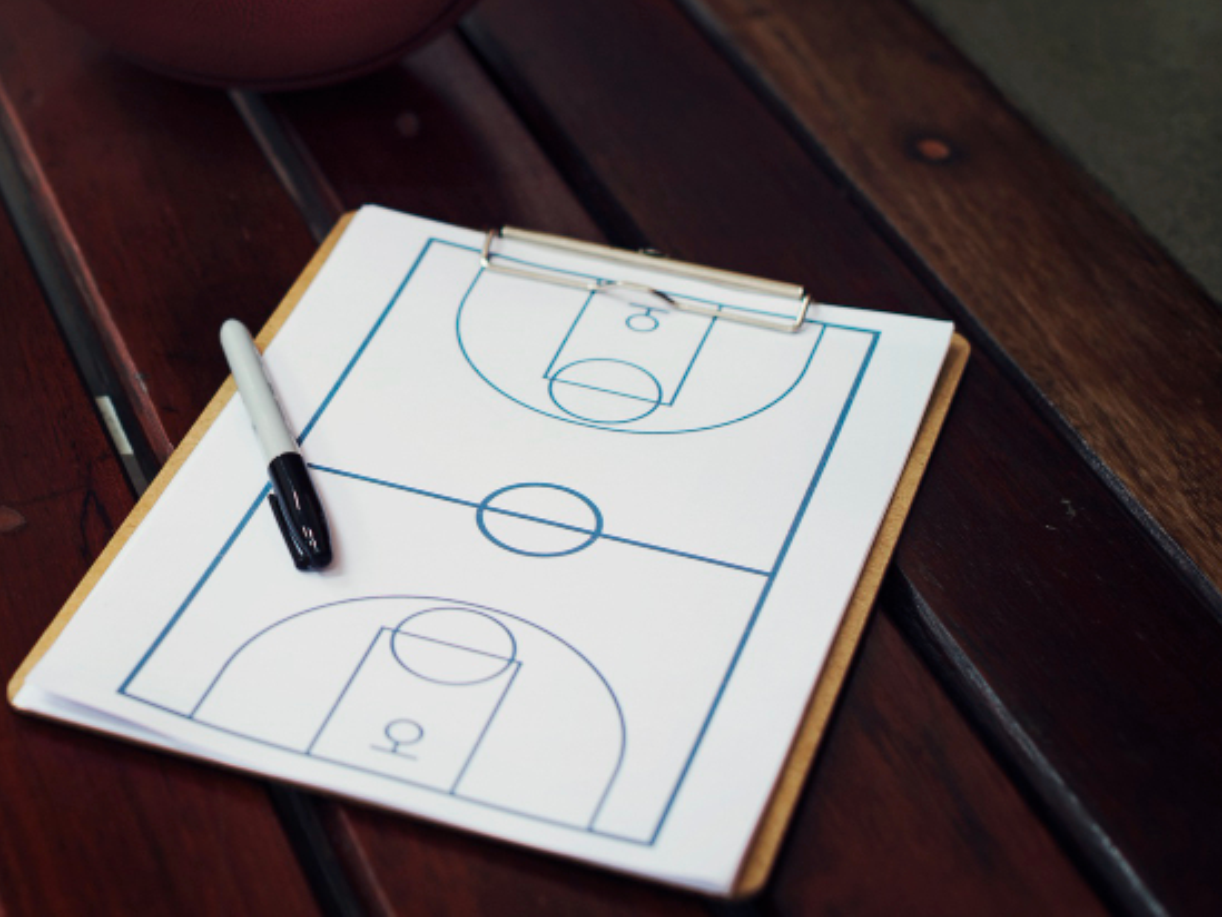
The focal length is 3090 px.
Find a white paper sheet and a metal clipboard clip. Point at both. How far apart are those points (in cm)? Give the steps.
White paper sheet: pixel (517, 557), depth ≈ 100.4 cm
Metal clipboard clip: pixel (644, 288), depth ≈ 112.0 cm
Difference in the image plane ≈ 10.2 cm
Depth difference = 112.0 - 100.4 = 11.6 cm
Straight-line distance = √(difference in the image plane² + depth difference²) = √(10.2² + 11.6²) = 15.4 cm
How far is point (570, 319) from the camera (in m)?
1.109
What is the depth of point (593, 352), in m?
1.091
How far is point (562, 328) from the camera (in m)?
1.104
